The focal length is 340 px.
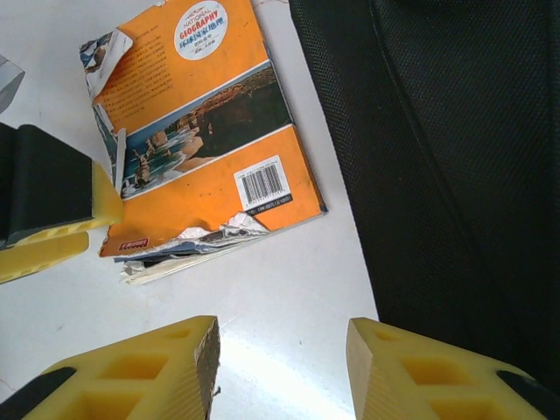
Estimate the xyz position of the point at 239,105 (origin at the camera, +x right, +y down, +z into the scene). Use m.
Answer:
(-0.027, -0.074, 0.247)

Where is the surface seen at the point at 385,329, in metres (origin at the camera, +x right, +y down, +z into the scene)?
(0.026, 0.029, 0.082)

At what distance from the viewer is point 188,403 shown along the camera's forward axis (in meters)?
0.07

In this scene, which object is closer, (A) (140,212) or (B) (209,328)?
(B) (209,328)

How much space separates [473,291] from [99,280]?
28.6 centimetres

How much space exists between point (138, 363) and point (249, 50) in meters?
0.23

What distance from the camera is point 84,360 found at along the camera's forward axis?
0.220 feet

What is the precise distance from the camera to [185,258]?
25.1 cm

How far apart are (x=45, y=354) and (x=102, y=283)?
91 mm

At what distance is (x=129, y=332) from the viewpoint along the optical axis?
270 mm

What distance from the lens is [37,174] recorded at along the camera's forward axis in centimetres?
16.6

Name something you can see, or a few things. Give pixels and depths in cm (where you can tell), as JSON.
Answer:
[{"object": "orange book", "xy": [202, 149], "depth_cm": 25.3}, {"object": "backpack", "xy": [455, 175]}]

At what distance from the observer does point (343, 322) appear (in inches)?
8.22

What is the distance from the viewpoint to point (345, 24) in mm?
129

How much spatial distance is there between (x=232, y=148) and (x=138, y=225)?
0.305 ft

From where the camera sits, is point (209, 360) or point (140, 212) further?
point (140, 212)

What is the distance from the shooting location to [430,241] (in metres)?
0.10

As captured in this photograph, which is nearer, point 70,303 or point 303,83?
point 303,83
